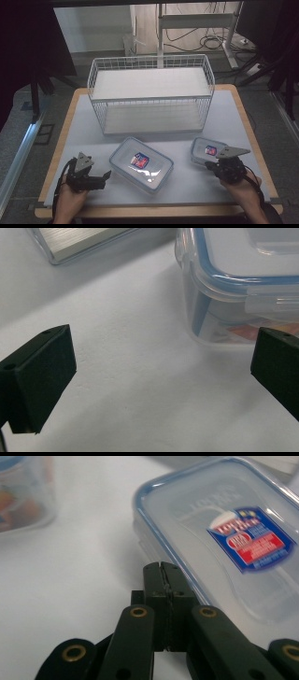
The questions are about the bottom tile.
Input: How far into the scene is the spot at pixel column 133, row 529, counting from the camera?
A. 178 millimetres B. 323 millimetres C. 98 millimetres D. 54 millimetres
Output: A
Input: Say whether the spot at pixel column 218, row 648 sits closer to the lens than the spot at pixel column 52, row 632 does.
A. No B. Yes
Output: B
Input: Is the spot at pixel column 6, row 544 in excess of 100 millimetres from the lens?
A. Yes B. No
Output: A
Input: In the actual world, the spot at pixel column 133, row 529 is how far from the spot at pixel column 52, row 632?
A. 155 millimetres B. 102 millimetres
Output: B
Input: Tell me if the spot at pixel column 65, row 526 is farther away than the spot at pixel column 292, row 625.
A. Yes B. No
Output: A
